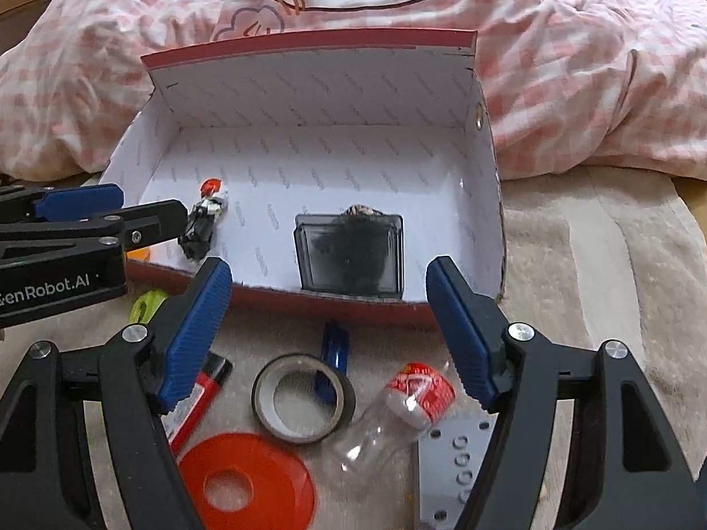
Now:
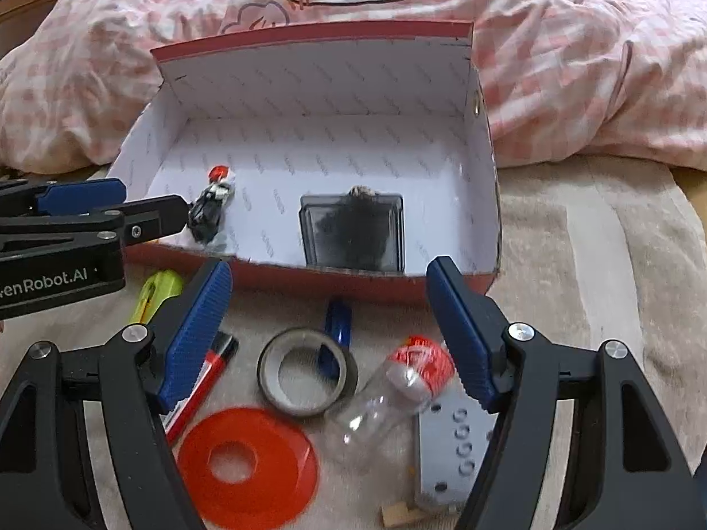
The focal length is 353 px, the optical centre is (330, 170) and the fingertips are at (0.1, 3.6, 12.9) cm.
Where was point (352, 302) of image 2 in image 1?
[349, 326]
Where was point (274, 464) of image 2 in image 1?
[271, 492]
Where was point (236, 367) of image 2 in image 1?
[231, 391]
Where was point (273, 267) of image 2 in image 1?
[267, 290]
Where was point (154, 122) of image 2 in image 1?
[145, 132]
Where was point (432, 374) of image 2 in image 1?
[432, 403]
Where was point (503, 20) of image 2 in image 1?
[506, 28]
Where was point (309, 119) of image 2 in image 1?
[304, 130]
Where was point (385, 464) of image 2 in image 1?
[384, 491]
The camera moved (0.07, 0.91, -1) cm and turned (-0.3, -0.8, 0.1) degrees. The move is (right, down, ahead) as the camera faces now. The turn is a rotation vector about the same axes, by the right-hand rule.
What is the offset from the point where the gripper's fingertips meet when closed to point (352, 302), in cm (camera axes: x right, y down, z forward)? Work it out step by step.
Same point in image 1: (349, 326)
Lens distortion: too large to triangulate
Depth by eye ~ 19.7 cm
Right of the camera ~ 1.3 cm
Down from the camera ~ 7.8 cm
From the fingertips = (right, down, depth) - fingertips = (1.3, 7.8, 19.7) - (0.1, 3.6, 12.9) = (1.2, 4.2, 6.8) cm
Between the fingers? no
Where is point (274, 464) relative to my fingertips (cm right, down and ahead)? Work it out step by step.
Same point in image 1: (271, 492)
Lens distortion: too large to triangulate
Depth by eye ~ 11.3 cm
Right of the camera ~ -2.4 cm
Down from the camera ~ 12.9 cm
From the fingertips = (right, down, depth) - fingertips = (-2.4, 12.9, 11.3) - (0.1, 3.6, 12.9) = (-2.5, 9.3, -1.6) cm
Between the fingers? no
